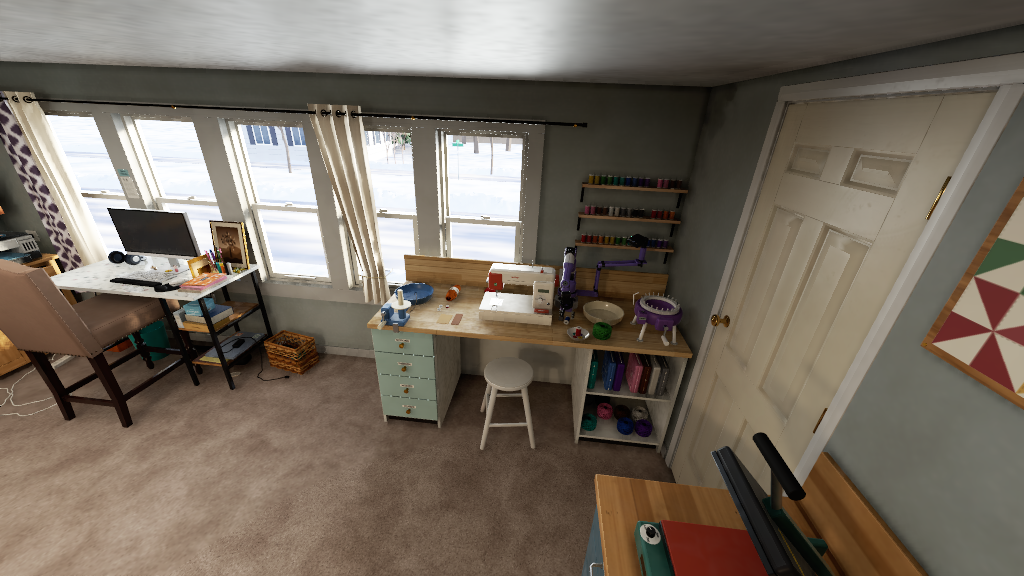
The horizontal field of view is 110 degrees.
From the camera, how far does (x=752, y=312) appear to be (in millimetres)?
1428

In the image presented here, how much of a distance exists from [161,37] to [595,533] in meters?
2.100

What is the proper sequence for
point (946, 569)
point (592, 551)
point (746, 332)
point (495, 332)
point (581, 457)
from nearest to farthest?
point (946, 569)
point (592, 551)
point (746, 332)
point (495, 332)
point (581, 457)

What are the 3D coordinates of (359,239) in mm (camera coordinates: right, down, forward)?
(-999, -318, 2388)

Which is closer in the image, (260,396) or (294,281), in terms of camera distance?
(260,396)

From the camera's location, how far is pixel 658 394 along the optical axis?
205.3 cm

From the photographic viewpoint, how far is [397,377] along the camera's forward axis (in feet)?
7.031

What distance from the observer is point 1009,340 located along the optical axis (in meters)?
0.617

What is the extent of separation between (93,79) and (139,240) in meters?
0.997

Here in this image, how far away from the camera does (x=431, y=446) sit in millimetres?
2175

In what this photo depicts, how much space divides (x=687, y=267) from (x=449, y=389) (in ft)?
5.489

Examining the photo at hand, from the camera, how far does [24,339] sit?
6.431ft

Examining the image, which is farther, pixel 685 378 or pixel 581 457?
pixel 581 457

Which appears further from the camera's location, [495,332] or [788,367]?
[495,332]

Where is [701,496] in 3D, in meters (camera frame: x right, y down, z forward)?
(0.553, 0.608, 1.063)

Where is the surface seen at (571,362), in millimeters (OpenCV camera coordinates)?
(433, 542, 2649)

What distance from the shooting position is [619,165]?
2.139 meters

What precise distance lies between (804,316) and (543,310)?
3.780 ft

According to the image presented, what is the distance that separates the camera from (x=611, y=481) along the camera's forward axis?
109.5 centimetres

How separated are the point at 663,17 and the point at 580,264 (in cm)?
176.2

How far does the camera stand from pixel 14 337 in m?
1.960

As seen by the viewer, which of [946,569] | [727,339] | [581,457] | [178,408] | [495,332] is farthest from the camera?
[178,408]

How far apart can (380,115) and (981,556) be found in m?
2.544
